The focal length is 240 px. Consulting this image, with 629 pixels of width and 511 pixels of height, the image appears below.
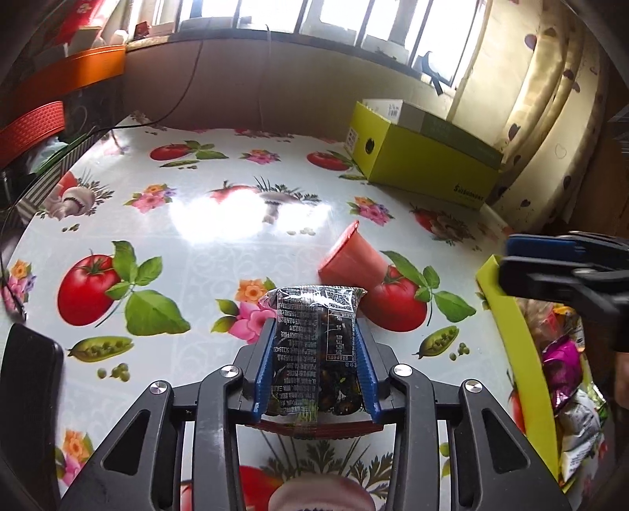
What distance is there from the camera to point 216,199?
0.225 metres

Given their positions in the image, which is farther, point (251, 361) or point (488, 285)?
point (488, 285)

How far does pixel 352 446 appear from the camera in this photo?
10.4 centimetres

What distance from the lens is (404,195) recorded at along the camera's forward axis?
0.332 m

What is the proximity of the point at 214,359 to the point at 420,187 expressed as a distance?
1.204 feet

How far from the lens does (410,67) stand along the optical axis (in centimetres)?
40.7

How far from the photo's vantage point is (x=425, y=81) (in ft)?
1.399

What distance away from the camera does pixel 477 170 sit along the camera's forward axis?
0.326 m

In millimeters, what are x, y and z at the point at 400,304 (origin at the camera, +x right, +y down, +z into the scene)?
(70, 32, 184)

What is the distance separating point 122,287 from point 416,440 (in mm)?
188

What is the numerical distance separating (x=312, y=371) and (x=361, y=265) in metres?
0.086

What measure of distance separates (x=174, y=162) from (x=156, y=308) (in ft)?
0.739

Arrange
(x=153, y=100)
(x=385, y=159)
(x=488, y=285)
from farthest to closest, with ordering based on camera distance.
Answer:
(x=153, y=100), (x=385, y=159), (x=488, y=285)

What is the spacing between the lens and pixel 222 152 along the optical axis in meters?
0.307

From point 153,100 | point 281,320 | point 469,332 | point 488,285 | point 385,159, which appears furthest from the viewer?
point 153,100

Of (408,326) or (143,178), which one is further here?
(143,178)

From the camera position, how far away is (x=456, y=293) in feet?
0.685

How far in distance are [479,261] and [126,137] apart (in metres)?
0.552

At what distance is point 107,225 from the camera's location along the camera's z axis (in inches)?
6.57

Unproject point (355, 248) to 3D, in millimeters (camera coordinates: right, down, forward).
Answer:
(29, -11, 163)

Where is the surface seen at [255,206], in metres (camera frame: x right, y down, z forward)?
(-0.057, -0.057, 0.229)

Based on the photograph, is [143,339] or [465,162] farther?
[465,162]
